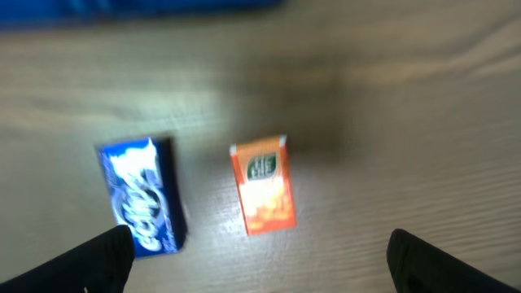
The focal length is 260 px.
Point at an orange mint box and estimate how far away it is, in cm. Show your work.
Location: (259, 157)
Edges: (257, 140), (274, 230)
Size in pixels = √((274 − 257)² + (230 − 140)²) = 92 px
Physical size ≈ 6.5 cm
Depth = focal length × physical size ÷ size in pixels = 260 × 6.5 ÷ 92 = 18.4 cm
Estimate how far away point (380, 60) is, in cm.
20.4
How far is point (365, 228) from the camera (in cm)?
22.0
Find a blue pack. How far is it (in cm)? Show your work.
Location: (136, 161)
Edges: (133, 141), (153, 255)
Size in pixels = √((153 − 133)² + (255 − 141)²) = 116 px
Physical size ≈ 8.1 cm
Depth = focal length × physical size ÷ size in pixels = 260 × 8.1 ÷ 116 = 18.2 cm
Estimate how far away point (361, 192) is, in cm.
21.6
